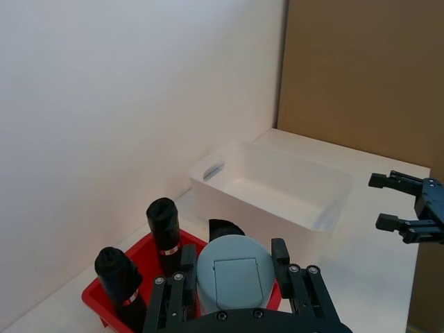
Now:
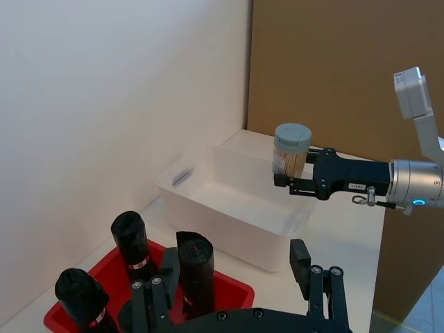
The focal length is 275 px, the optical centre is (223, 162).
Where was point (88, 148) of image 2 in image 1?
[126, 137]
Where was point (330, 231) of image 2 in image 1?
[363, 232]
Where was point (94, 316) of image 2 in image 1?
[128, 294]
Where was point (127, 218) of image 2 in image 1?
[161, 204]
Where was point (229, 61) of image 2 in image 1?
[263, 58]
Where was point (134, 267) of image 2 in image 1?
[166, 253]
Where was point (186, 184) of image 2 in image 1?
[217, 178]
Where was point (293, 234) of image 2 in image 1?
[324, 230]
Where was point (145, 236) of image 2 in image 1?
[177, 223]
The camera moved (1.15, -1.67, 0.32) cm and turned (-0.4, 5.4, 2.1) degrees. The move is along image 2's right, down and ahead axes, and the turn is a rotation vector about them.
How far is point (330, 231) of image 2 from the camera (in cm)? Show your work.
In image 1: (363, 232)
Lens distortion: small
With the camera's turn undone = (363, 232) rotated by (0.4, -5.4, -2.1) degrees = (334, 223)
Parallax in y = 223 − 231 = -8 px, too small to triangulate
Depth by eye ≈ 58.6 cm
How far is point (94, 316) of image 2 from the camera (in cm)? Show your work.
In image 1: (128, 294)
Lens distortion: small
With the camera's turn undone = (128, 294) rotated by (0.4, -5.4, -2.1) degrees = (103, 301)
Parallax in y = 301 − 316 = -15 px
Pixels from centre = 301 − 162 = 139 px
Depth = (focal length × move down − pixels from centre × move ahead) ÷ parallax = (275 × (-1.67) − 139 × 0.32) ÷ (-15) = (-459.25 − 44.48) ÷ (-15) = -503.73 ÷ (-15) = 33.6 cm
